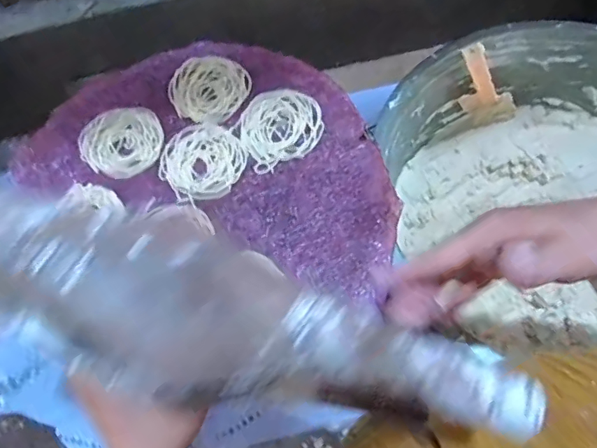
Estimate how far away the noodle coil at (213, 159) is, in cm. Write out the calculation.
Opposite edges: (160, 159), (247, 159)
Actual size: about 8.5 cm
Size in pixels = 247 - 160 = 87 px
Focal length: about 500 px
Depth = focal length * actual size / size in pixels = 500 * 8.5 / 87 = 48.9 cm
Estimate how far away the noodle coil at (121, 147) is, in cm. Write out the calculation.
Opposite edges: (77, 142), (163, 142)
Actual size: about 8.6 cm
Size in pixels = 163 - 77 = 86 px
Depth = focal length * actual size / size in pixels = 500 * 8.6 / 86 = 50.0 cm
